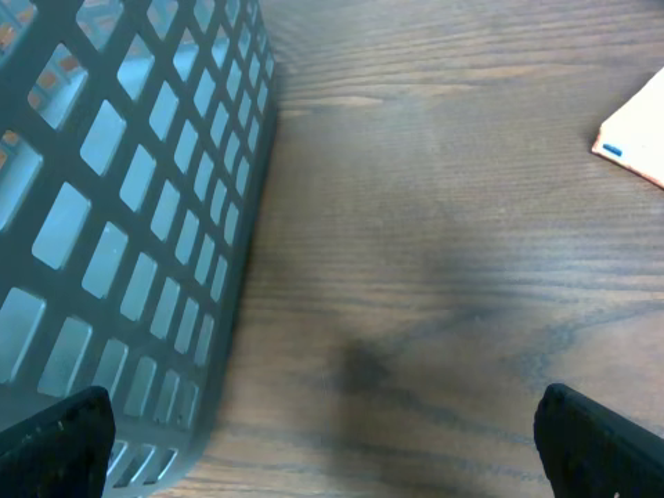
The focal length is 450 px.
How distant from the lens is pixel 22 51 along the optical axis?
0.381 ft

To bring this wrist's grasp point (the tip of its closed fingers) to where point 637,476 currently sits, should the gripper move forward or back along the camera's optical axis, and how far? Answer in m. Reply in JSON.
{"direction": "back", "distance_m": 0.030}

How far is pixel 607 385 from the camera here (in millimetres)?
225

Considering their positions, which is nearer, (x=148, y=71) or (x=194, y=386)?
(x=148, y=71)

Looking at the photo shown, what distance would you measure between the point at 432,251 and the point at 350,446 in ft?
0.406

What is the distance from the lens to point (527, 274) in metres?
0.261

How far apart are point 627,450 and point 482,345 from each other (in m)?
0.186

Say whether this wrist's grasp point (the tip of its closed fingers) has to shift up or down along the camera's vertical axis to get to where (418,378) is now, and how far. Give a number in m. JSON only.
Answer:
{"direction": "down", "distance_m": 0.037}

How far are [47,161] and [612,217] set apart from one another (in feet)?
0.930

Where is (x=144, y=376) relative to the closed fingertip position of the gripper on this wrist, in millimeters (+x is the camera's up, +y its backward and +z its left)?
(-17, -80, 71)

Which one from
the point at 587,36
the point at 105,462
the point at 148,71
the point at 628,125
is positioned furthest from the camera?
the point at 587,36

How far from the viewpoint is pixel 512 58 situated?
0.346 meters

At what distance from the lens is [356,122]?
1.142ft

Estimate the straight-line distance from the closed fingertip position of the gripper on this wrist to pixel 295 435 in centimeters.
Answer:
16.6

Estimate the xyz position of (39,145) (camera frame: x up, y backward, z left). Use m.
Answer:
(0.029, -0.122, 0.081)

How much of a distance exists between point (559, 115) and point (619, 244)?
0.341 feet

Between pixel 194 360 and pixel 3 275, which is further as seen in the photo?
pixel 194 360

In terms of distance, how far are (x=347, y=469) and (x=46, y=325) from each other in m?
0.167

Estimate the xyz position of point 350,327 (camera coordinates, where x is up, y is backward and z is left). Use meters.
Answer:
(-0.047, -0.268, -0.011)

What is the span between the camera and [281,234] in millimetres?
311

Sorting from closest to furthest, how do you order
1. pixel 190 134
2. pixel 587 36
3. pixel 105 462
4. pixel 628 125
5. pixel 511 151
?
pixel 105 462 → pixel 190 134 → pixel 628 125 → pixel 511 151 → pixel 587 36

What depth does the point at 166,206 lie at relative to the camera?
18.6 centimetres

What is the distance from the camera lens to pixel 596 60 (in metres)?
0.327

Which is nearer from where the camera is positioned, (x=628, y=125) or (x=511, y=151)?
(x=628, y=125)

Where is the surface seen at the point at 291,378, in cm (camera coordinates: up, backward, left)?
(-7.5, -26.1, 2.4)

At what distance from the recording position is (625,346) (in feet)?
0.760

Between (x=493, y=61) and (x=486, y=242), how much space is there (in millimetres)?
162
